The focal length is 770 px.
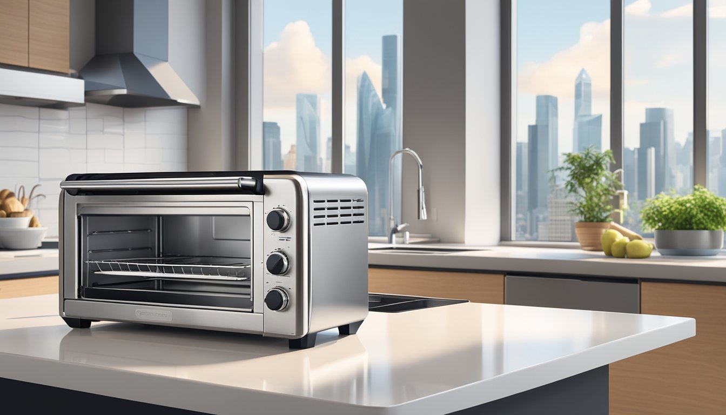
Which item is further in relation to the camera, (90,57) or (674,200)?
(90,57)

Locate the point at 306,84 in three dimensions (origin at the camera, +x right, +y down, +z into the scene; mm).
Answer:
(-365, -790, 4910)

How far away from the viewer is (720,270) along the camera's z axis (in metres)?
2.65

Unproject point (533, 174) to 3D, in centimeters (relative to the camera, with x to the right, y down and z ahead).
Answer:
(93, -18, 418)

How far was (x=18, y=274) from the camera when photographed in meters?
3.07

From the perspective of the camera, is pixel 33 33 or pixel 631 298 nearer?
pixel 631 298

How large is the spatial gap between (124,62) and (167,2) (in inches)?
22.1

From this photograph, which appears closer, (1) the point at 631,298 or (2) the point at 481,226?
(1) the point at 631,298

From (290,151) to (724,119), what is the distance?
255 centimetres

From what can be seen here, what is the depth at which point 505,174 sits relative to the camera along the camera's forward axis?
4.29 metres

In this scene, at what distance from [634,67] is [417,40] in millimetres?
1143

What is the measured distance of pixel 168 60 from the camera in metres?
4.74

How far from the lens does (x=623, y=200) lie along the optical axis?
3.64m

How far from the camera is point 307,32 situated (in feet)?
16.1

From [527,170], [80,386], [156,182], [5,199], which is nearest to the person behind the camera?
[80,386]

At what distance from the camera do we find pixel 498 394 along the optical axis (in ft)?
3.25

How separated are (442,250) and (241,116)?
74.1 inches

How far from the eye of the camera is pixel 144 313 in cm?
135

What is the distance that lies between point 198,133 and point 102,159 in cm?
78

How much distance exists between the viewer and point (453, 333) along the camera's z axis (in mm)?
1354

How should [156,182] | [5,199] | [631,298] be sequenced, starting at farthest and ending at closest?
[5,199] → [631,298] → [156,182]

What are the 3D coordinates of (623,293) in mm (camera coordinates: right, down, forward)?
(970, 321, 2859)

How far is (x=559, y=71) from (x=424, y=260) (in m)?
1.45
